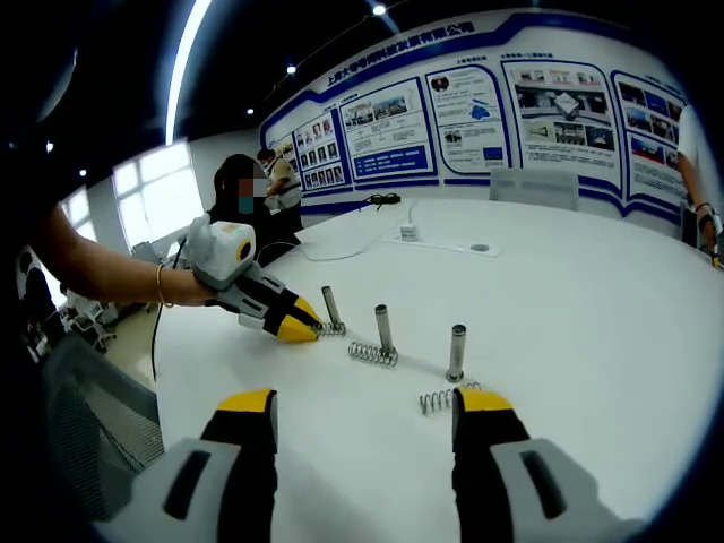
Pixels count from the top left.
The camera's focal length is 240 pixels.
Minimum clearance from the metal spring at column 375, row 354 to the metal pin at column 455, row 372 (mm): 55 millimetres
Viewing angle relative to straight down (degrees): 67 deg
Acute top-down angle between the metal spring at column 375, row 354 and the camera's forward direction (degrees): 61 deg
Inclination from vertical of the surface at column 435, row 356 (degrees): 90 deg
